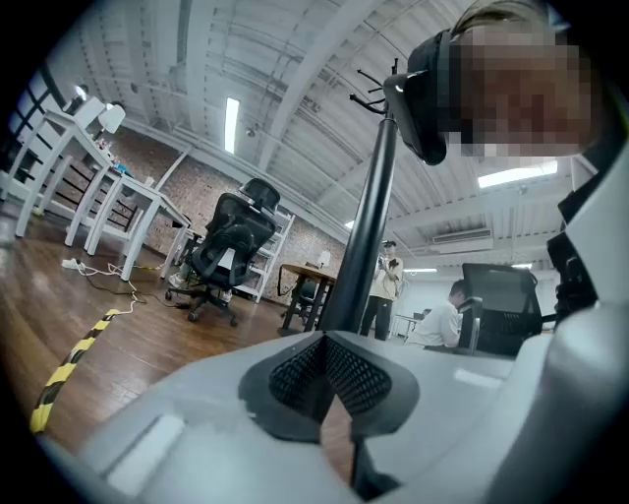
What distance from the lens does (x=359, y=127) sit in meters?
1.81

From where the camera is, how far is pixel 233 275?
1.00 meters

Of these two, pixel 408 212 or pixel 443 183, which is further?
pixel 408 212

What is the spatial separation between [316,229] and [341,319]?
4091 millimetres

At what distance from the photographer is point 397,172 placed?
7.545 feet

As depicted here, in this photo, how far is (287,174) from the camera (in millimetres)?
3359

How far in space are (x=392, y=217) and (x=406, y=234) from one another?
850mm

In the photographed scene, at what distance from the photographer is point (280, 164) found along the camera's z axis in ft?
10.13

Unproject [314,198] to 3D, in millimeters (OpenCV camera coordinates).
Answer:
(-148, -1607, 3938)

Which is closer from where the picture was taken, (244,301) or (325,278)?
(325,278)

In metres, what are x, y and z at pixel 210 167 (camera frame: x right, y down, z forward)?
(-2.604, -2.127, 2.773)

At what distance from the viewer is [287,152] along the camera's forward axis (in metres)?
2.69

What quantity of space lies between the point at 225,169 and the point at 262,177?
0.98 metres

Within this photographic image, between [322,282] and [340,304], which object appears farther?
[322,282]

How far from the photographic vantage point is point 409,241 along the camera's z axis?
4143 mm

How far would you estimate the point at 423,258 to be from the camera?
418.5 cm

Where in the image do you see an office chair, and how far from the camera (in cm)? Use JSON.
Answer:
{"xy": [225, 247], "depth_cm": 97.6}

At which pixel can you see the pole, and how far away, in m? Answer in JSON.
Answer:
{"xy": [368, 226], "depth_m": 0.219}

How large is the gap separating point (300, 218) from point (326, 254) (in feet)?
7.53
